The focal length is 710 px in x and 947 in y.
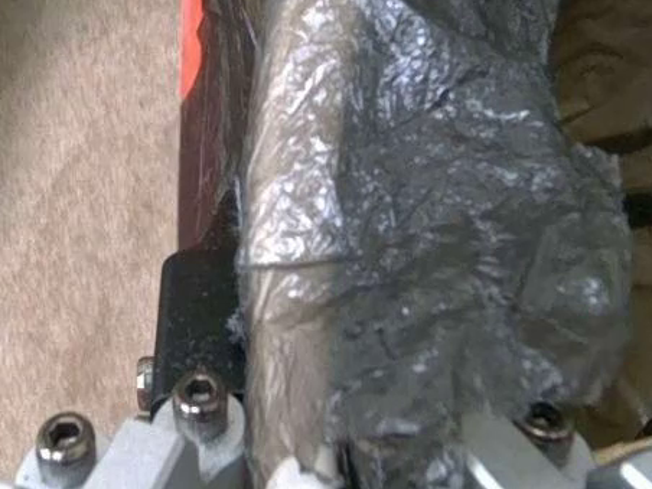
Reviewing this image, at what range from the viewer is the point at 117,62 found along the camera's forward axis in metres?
0.704

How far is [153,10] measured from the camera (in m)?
0.734

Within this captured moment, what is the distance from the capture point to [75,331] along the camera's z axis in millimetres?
569

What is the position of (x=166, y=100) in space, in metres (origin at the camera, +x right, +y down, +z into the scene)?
(-0.157, -0.105, 0.668)

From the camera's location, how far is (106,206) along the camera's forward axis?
2.040ft

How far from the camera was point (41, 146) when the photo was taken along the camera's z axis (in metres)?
0.666

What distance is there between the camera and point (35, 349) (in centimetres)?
56.4

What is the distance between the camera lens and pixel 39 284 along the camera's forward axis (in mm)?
594

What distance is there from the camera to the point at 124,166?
0.640 meters

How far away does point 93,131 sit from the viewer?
666mm

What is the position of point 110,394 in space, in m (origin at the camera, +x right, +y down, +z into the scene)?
(-0.170, 0.089, 0.540)

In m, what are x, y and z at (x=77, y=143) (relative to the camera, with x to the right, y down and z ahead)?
(-0.246, -0.074, 0.662)
